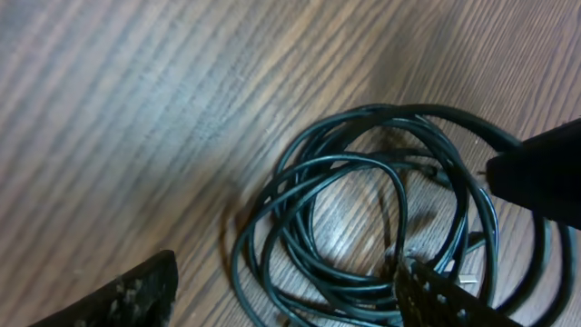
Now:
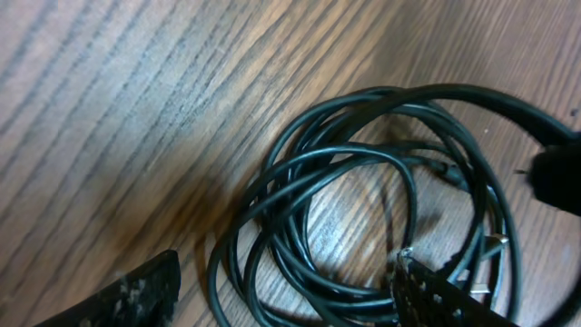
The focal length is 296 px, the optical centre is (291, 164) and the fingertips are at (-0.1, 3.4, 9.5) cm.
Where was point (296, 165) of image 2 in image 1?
[302, 170]
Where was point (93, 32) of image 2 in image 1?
[143, 67]
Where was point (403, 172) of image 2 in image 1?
[393, 176]
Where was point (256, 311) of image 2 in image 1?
[270, 292]
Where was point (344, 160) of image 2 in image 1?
[341, 166]
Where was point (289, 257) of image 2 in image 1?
[297, 248]
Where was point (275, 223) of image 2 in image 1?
[285, 219]
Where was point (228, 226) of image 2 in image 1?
[247, 220]
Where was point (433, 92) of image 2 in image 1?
[412, 109]
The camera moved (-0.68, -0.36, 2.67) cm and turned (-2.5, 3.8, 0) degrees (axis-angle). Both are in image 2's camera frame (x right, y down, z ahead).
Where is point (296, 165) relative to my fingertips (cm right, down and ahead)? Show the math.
In image 1: (302, 170)
Lens distortion: small
Without the rotation = (302, 170) rotated by (2.5, -3.8, 0) degrees = (282, 157)
Shift in x = 282 − 296 = -14 px
Pixels from centre = 282 − 291 = -9 px
Depth = (focal length × move right − pixels from centre × move ahead) ÷ shift = (296 × (-0.68) − (-9) × 2.67) ÷ (-14) = (-201.28 − (-24.03)) ÷ (-14) = -177.25 ÷ (-14) = 12.7 cm
Right of the camera = (x − centre x) × depth ÷ focal length = (296 − 291) × 12.7 ÷ 296 = 0.2 cm
Down from the camera = (y − centre y) × depth ÷ focal length = (165 − 164) × 12.7 ÷ 296 = 0.0 cm
Offset = (right, down, depth) − fingertips = (0.2, 0.0, 12.7) − (-0.1, 3.4, 9.5) = (0.3, -3.4, 3.2) cm
Would closing now pinch that exact spot? no
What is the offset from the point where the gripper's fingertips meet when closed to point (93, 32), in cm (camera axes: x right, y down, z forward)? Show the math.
In image 1: (143, 67)
Lens distortion: small, but the parallax is too slight for a reliable depth
Depth ≈ 10.7 cm
Right of the camera = (x − centre x) × depth ÷ focal length = (93 − 291) × 10.7 ÷ 296 = -7.2 cm
Down from the camera = (y − centre y) × depth ÷ focal length = (32 − 164) × 10.7 ÷ 296 = -4.8 cm
Offset = (right, down, depth) − fingertips = (-7.2, -4.8, 10.7) − (-0.1, 3.4, 9.5) = (-7.1, -8.2, 1.2) cm
Would closing now pinch that exact spot? no
